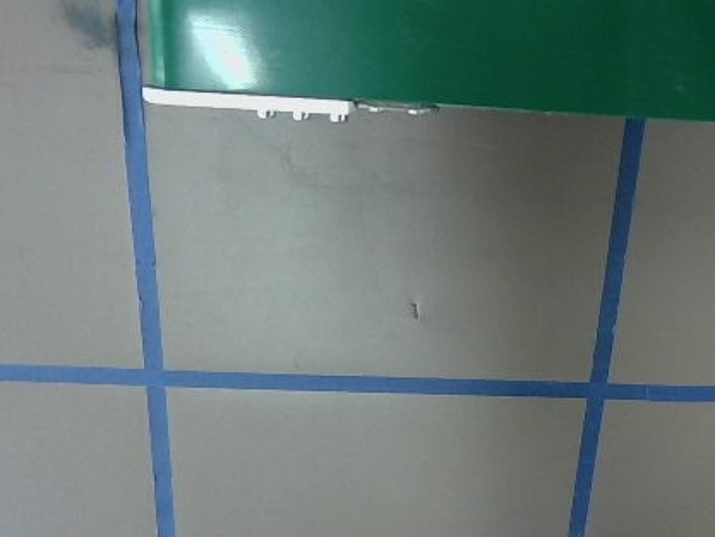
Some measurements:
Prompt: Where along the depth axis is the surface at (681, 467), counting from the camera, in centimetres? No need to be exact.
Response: Roughly 44 centimetres.

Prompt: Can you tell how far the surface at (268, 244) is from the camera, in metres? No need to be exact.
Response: 0.41 metres, roughly.

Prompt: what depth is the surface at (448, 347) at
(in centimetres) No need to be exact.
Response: Approximately 42 centimetres.

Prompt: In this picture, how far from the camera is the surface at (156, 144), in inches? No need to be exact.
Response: Roughly 16 inches.

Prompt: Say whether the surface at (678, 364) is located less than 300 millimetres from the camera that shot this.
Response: No.

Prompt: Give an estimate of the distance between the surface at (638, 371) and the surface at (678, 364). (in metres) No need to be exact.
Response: Best guess: 0.02 metres.

